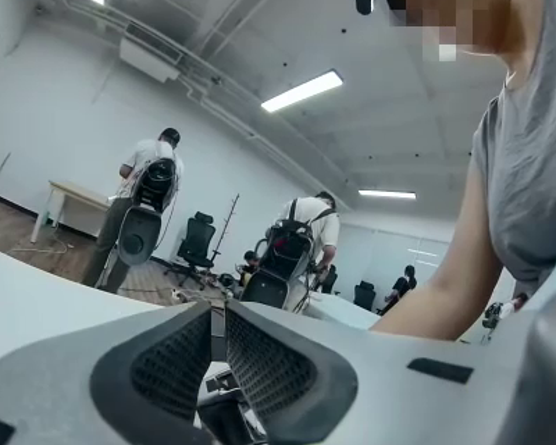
> Estimate the distance from the camera to the spot at pixel (x=88, y=77). Answer in feet.
approximately 6.5 ft
> Say the depth of the spot at pixel (x=278, y=139). Answer in feet.
approximately 15.2 ft
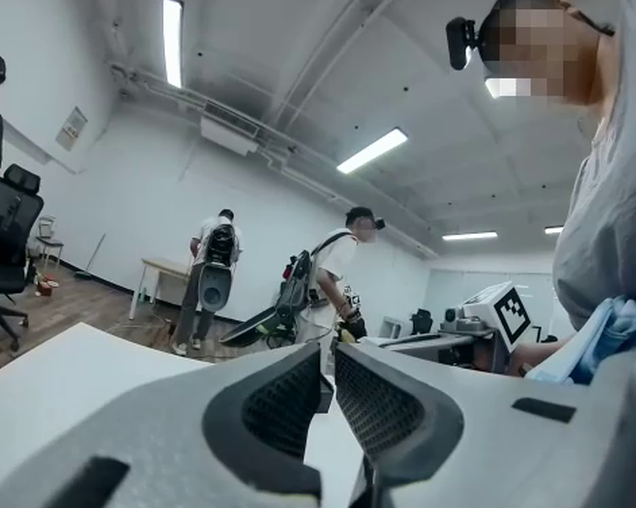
> Estimate the distance from the camera to the spot at pixel (x=226, y=137). Answer in feet.
approximately 9.8 ft
> Say the depth of the spot at pixel (x=161, y=139). Answer in feet.
approximately 9.4 ft
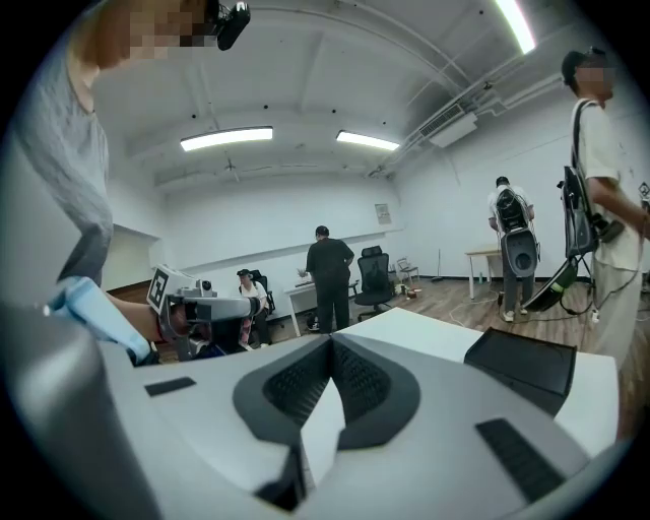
> Estimate the distance from the camera to the spot at pixel (x=222, y=153). Answer in feet.
approximately 7.4 ft
> Say the depth of the spot at pixel (x=241, y=275). Answer in feet.
approximately 7.4 ft
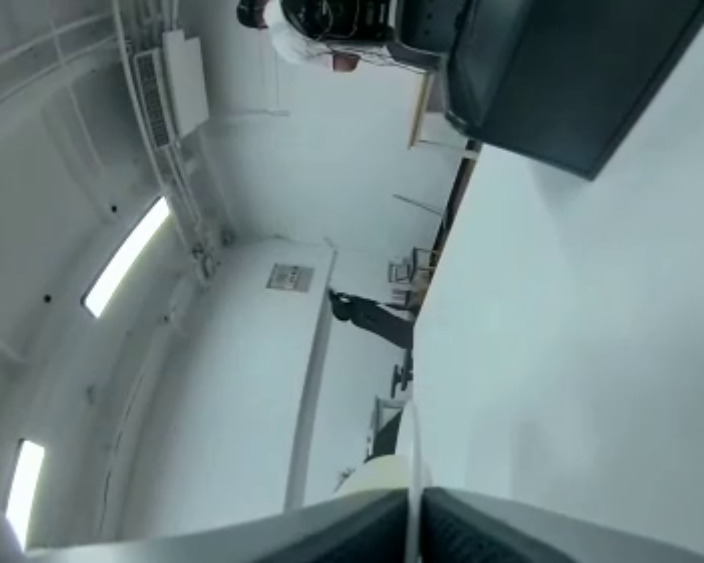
> Estimate the distance from the camera to the spot at pixel (x=313, y=421). Answer in feet.
approximately 9.9 ft
> Say the depth of the spot at pixel (x=392, y=75). Answer in feet.
approximately 9.5 ft
